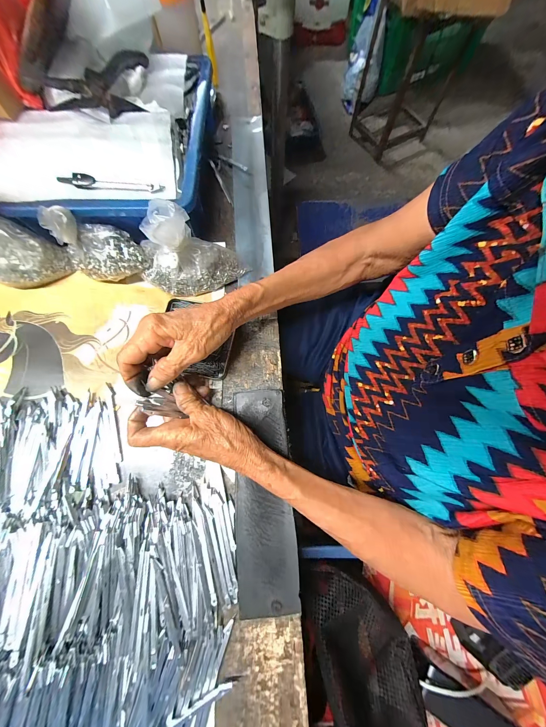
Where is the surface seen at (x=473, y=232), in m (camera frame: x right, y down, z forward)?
(0.155, -0.101, 0.191)

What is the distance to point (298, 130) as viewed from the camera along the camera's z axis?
1230mm

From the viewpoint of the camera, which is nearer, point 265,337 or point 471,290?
point 471,290

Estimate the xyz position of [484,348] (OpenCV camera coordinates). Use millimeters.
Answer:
(150, -10, 176)

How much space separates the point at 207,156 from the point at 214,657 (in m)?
0.644

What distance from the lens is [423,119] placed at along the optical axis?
1.241 m

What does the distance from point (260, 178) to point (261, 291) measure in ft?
0.870

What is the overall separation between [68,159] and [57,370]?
0.817 feet

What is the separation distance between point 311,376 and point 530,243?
0.935 ft

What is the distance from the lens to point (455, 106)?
128.6 centimetres

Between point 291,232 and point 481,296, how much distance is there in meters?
1.053

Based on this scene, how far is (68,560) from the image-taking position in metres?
0.227

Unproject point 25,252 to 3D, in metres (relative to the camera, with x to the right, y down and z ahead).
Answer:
(-0.313, -0.141, 0.314)

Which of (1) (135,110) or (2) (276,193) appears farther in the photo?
(2) (276,193)

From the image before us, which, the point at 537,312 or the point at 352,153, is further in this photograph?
the point at 352,153

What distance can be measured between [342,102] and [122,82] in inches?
63.75

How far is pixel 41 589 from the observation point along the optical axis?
219 millimetres

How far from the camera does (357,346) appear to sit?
29.3cm

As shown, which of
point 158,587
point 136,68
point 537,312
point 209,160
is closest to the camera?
point 537,312

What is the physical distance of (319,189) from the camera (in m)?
1.218

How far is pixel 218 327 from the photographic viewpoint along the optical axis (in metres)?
0.229

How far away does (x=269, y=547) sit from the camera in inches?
9.74

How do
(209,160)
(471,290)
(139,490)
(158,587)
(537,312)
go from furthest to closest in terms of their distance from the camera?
1. (209,160)
2. (139,490)
3. (158,587)
4. (471,290)
5. (537,312)
